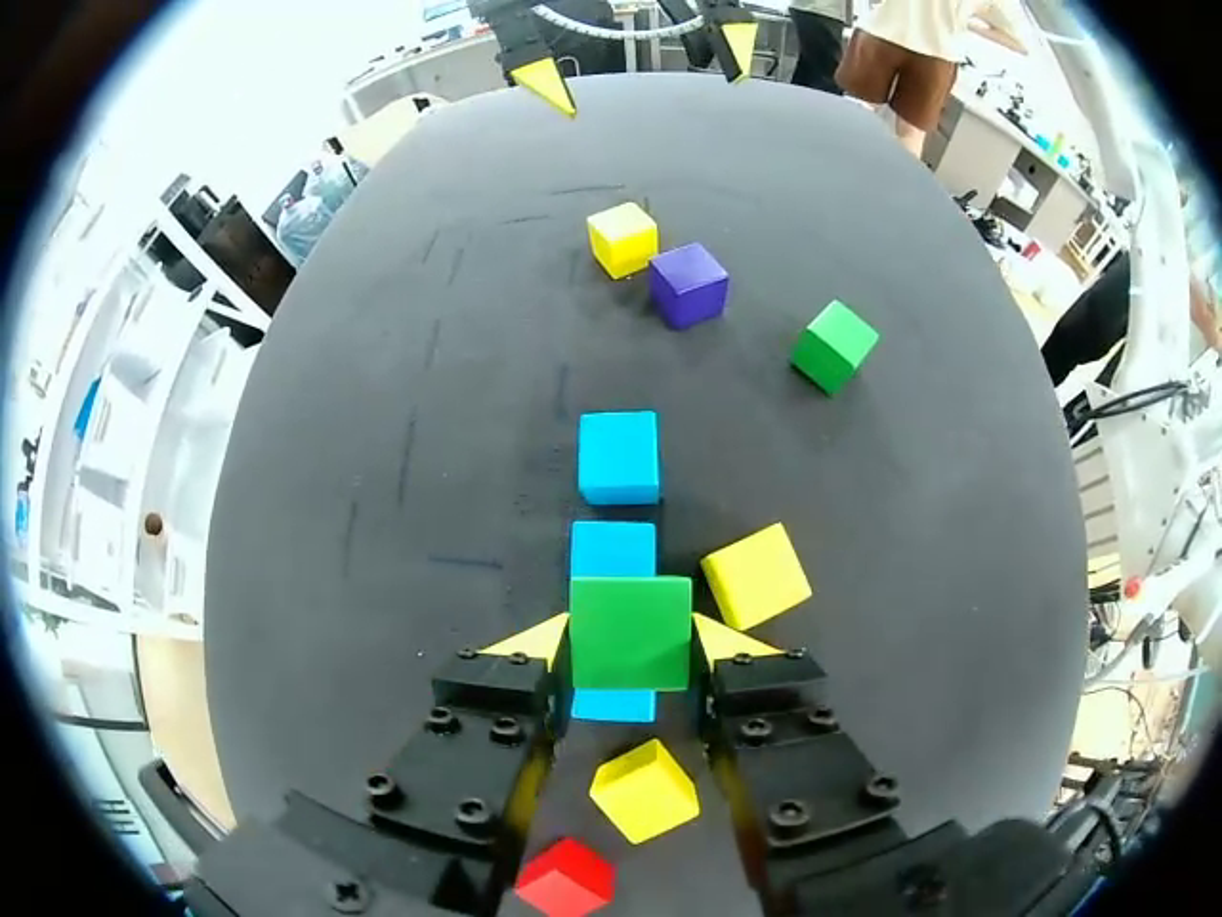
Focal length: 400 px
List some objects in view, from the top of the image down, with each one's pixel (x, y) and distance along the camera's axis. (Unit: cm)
- yellow cube: [623, 239], 19.3 cm
- purple cube: [688, 285], 17.8 cm
- blue cube: [619, 463], 15.1 cm
- blue cube: [598, 549], 14.2 cm
- yellow cube: [753, 579], 13.5 cm
- blue cube: [610, 705], 12.4 cm
- yellow cube: [642, 791], 11.2 cm

